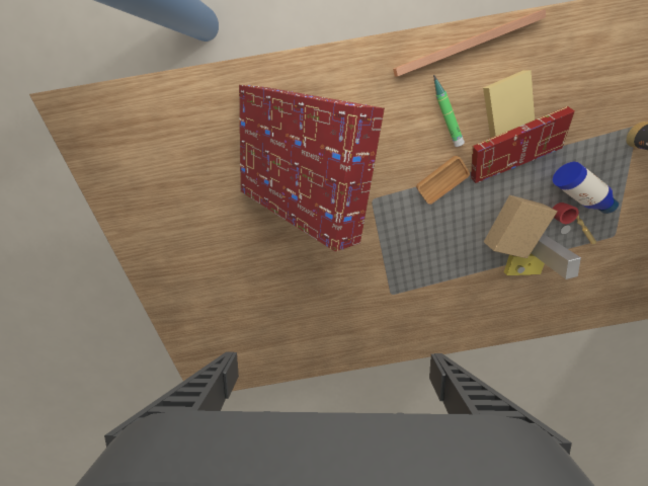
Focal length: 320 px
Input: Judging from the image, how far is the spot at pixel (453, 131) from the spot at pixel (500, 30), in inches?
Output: roughly 5.7 inches
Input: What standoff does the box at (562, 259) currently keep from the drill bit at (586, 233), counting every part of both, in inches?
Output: roughly 2.5 inches
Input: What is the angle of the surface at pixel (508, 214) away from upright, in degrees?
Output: roughly 1 degree
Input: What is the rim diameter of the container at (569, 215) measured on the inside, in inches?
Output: roughly 1.1 inches
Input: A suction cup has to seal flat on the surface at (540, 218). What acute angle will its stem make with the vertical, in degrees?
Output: roughly 0 degrees
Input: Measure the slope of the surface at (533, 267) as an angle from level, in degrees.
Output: roughly 1 degree
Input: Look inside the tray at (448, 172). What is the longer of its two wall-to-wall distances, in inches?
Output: roughly 3.2 inches
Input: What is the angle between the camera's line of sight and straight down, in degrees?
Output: roughly 28 degrees
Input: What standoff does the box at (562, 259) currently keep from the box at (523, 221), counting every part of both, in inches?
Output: roughly 0.4 inches
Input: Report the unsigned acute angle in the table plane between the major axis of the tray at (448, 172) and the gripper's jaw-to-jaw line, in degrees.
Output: roughly 39 degrees
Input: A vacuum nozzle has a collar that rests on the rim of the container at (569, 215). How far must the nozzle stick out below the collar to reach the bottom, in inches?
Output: roughly 0.9 inches
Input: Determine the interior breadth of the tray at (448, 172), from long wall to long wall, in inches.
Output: roughly 1.5 inches
